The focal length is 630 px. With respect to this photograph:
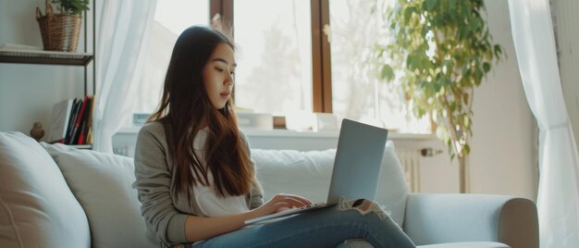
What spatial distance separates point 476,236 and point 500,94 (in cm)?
187

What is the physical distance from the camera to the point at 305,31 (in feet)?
11.0

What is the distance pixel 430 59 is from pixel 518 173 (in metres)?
0.96

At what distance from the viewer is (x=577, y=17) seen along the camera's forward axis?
3494 millimetres

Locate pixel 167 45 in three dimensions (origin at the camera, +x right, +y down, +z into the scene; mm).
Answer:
(-559, -359, 2910)

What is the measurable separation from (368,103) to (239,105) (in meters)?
0.79

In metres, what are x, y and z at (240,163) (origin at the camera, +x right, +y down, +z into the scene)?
(-0.13, 0.10, 1.69)

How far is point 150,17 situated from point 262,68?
0.90 m

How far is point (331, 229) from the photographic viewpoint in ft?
4.36

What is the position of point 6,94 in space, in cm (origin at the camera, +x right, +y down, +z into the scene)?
(-108, -11, 242)

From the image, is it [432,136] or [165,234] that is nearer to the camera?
[165,234]

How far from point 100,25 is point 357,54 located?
5.04 feet

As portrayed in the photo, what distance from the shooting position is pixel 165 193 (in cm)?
152

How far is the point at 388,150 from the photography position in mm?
2496

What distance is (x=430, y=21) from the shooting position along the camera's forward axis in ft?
10.1

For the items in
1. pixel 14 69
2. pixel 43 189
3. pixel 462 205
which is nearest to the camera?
pixel 43 189

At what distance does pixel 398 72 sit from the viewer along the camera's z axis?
11.6 feet

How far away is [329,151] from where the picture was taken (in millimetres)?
2484

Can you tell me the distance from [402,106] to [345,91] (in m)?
0.37

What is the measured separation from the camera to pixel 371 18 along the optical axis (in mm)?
3516

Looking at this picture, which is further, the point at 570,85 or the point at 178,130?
the point at 570,85

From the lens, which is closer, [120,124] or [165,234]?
[165,234]

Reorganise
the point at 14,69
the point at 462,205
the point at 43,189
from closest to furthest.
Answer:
the point at 43,189, the point at 462,205, the point at 14,69
